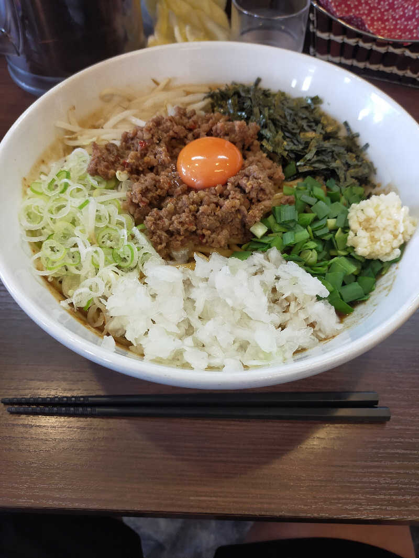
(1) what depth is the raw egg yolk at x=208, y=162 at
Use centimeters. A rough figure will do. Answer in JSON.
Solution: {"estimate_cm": 34}
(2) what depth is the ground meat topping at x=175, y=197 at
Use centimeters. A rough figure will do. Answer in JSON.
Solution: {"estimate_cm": 34}
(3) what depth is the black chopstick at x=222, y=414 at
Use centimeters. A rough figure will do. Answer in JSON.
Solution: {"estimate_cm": 29}
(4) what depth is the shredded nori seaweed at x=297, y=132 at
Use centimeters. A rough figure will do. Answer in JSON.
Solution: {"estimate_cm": 37}
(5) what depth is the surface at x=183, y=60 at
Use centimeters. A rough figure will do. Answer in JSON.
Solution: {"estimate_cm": 38}
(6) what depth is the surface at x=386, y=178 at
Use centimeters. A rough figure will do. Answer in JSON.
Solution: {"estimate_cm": 35}
